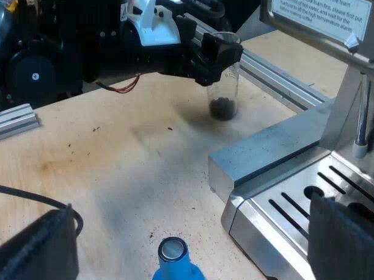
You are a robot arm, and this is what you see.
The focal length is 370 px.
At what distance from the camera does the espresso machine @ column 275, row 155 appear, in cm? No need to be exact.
41
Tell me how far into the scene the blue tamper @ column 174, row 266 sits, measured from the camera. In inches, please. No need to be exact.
12
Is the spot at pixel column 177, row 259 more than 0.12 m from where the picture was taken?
Yes
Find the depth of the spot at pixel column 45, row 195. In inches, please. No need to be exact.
18
